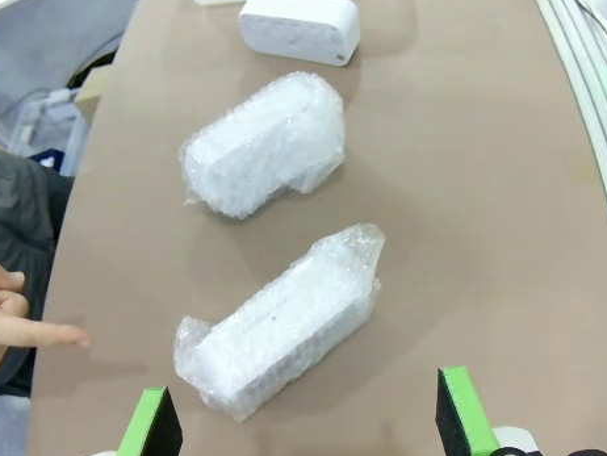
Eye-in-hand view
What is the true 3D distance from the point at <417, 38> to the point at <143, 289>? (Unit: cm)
Around 43.2 centimetres, point to point.
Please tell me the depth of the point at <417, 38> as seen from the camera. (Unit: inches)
Roughly 21.7 inches from the viewpoint.
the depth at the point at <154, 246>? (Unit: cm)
I'd estimate 47.9 centimetres.
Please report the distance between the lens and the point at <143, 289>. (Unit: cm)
Around 46.0 centimetres.
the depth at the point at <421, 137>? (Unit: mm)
Roughly 487 millimetres.
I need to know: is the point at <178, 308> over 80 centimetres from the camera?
no
